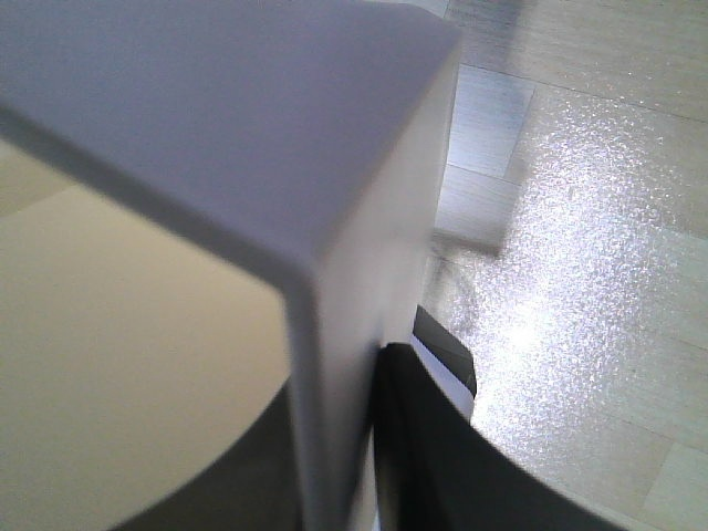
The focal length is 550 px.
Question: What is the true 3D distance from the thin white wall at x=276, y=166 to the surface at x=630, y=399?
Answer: 0.760 m

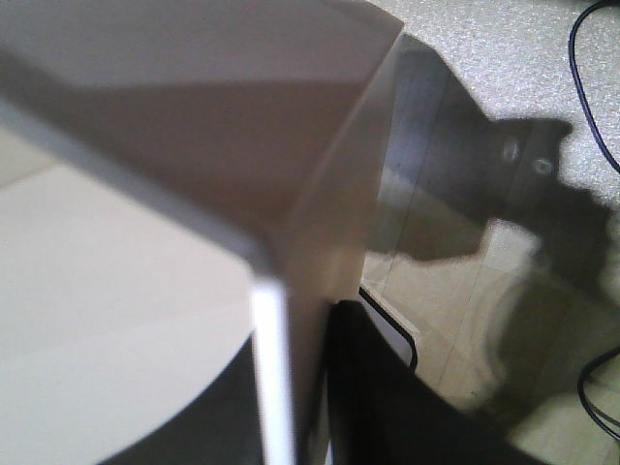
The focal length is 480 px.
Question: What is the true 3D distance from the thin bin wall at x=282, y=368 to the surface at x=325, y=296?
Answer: 0.022 m

